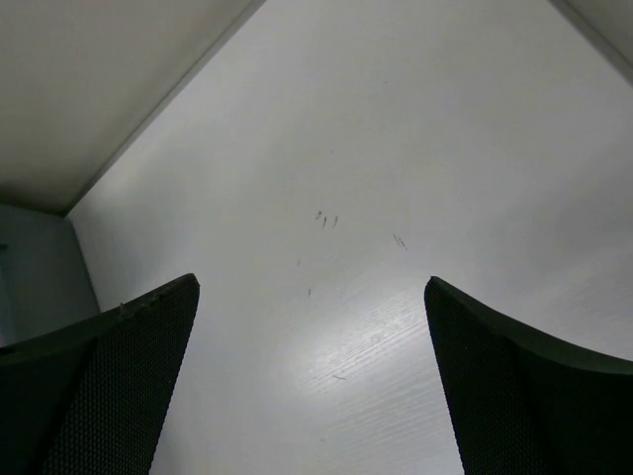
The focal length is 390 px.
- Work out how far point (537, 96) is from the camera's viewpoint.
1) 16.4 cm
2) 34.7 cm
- 2
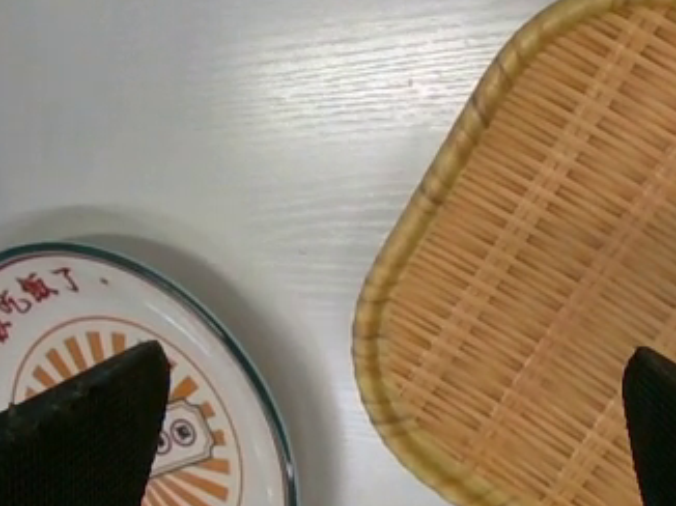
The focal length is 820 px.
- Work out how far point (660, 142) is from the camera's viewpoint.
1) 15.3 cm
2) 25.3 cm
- 2
